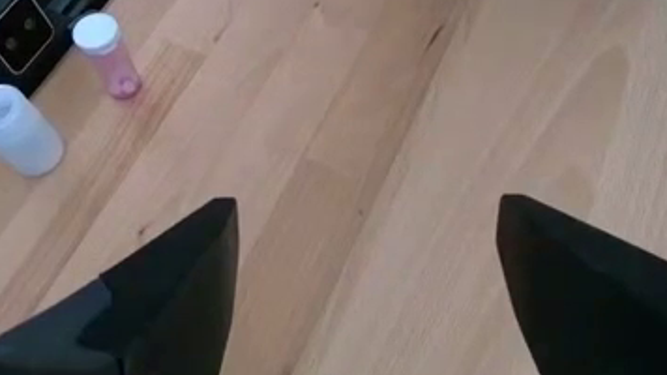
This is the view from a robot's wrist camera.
<question>Which half of the frame is the worse place to drop a tool that must not touch the small bottle @ column 6, row 117, left or right?</question>
<answer>left</answer>
<question>If we cropped this photo down to only its left half, would the round whitish cap @ column 96, row 29 still be in it?</question>
<answer>yes</answer>
